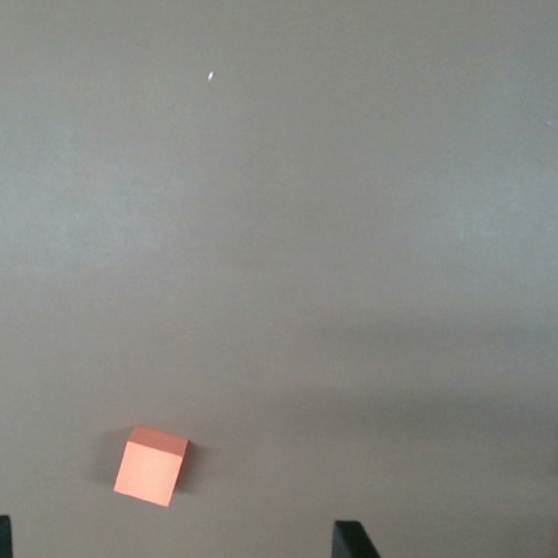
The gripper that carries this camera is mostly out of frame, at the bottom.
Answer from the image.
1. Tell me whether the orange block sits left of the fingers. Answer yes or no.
Yes.
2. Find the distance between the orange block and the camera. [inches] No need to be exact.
Looks like 23 inches.
